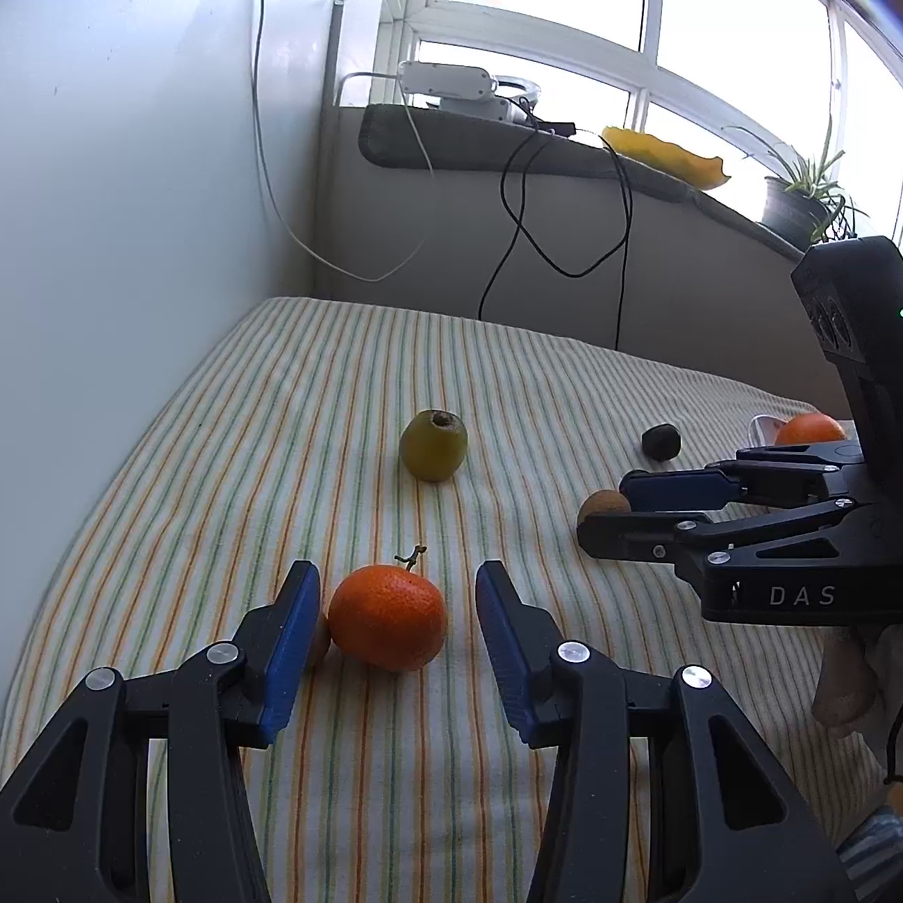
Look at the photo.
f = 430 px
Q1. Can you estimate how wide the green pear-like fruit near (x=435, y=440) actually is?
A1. I'd estimate 0.030 metres.

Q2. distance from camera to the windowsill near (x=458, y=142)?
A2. Estimated at 0.389 metres.

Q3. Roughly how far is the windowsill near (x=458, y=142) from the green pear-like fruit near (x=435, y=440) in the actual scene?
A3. About 0.411 metres apart.

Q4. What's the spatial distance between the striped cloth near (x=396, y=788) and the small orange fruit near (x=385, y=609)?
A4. Straight line: 0.059 metres.

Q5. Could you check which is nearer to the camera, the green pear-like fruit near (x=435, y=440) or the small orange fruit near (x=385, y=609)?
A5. The small orange fruit.

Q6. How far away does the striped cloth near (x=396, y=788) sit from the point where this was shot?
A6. About 0.101 metres.

